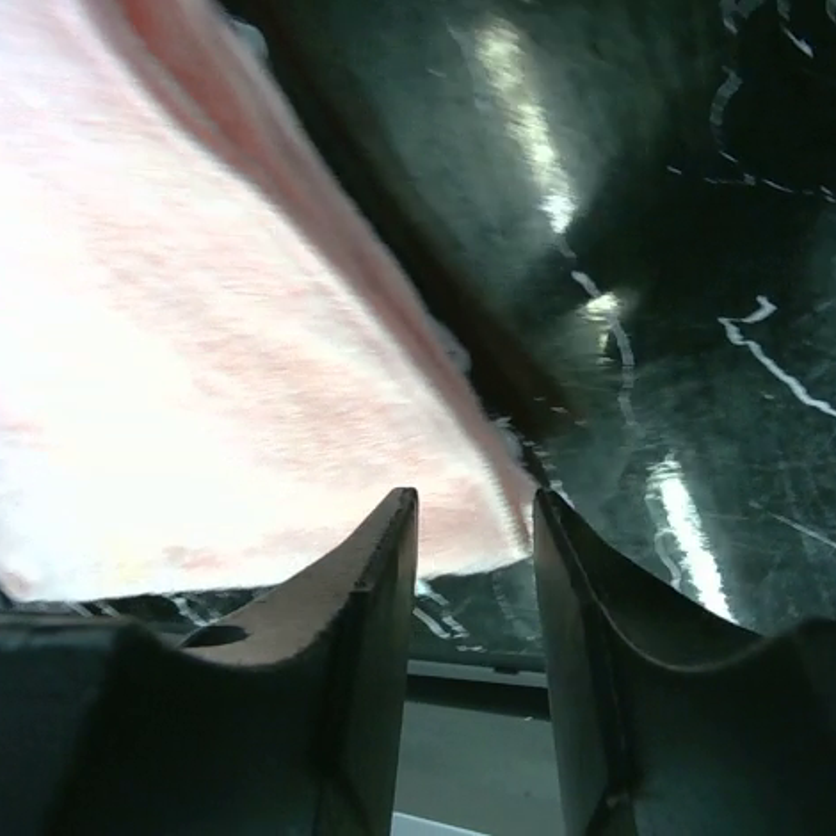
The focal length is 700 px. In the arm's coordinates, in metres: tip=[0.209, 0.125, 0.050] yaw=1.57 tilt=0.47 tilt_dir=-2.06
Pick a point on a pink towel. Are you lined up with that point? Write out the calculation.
Pink towel: pixel (176, 365)
Going straight down, the gripper lands at: (536, 408)
Offset right in the image ≈ -0.099 m
Offset up in the image ≈ 0.000 m
Image right, in the arm's axes = (cos(yaw), sin(yaw)) = (cos(1.57), sin(1.57)) = (0.001, 1.000)
Image up, in the arm's axes = (-sin(yaw), cos(yaw)) = (-1.000, 0.001)
Move = offset right × image right + offset up × image up = -0.099 × (0.001, 1.000) + 0.000 × (-1.000, 0.001) = (0.000, -0.099) m
Target = tip + move = (0.209, 0.125) + (0.000, -0.099) = (0.209, 0.026) m
Length of the move = √(0.000² + (-0.099)²) = 0.099 m
Lined up (within 0.02 m)? 0.099 ≥ 0.02, so no
